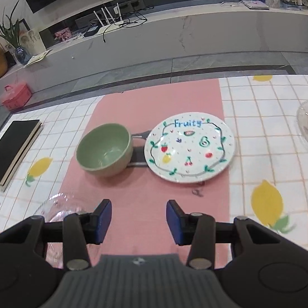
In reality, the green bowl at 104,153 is 9.5 cm wide.
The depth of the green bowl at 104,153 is 36.7 cm.
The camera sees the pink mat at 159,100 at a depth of 43.8 cm.
